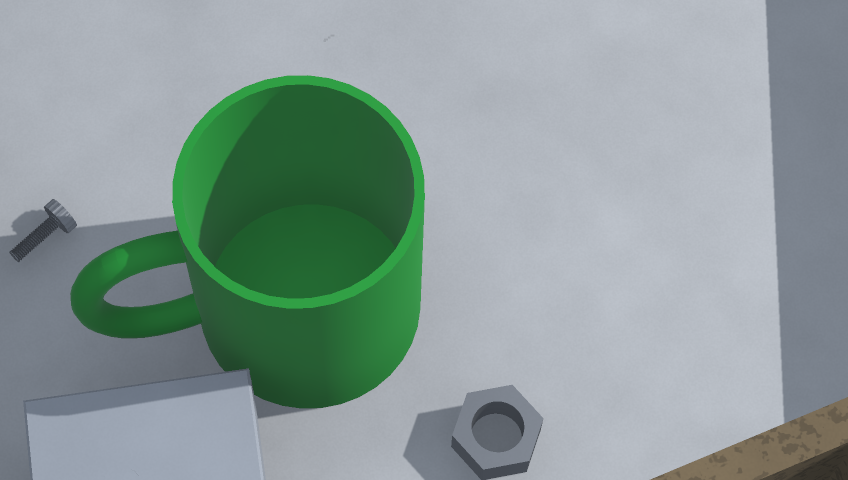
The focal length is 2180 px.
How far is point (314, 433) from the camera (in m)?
0.704
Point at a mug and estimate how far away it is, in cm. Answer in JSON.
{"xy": [285, 230], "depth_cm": 72.5}
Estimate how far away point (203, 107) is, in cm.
74.5
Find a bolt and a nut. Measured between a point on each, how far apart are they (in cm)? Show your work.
Bolt: pixel (45, 229), depth ≈ 72.0 cm
Nut: pixel (505, 406), depth ≈ 69.8 cm
Gap across the image ≈ 16.1 cm
Depth gap = 72.0 - 69.8 = 2.2 cm
Total distance = √(gap across the image² + depth gap²) = √(16.1² + 2.2²) = 16.2 cm
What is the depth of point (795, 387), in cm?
71.2
